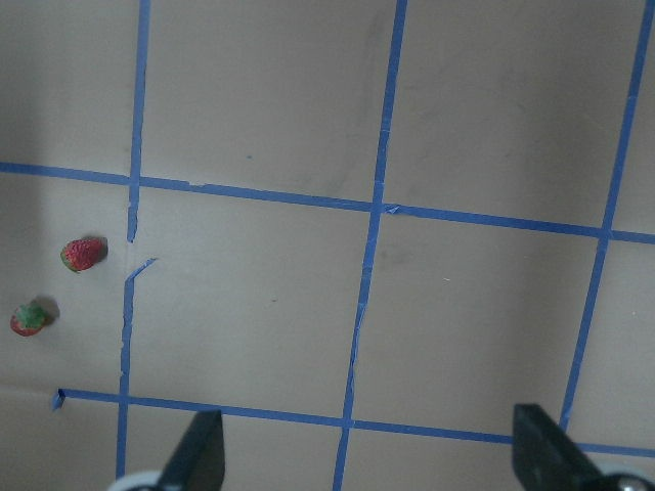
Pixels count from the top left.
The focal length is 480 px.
the bumpy strawberry at (83,253) sideways distance from gripper:
10.1 inches left.
the bumpy strawberry at (83,253) vert. offset from the gripper axis, wrist cam:
0.8 inches up.
the bumpy strawberry at (83,253) depth value:
18.3 inches.
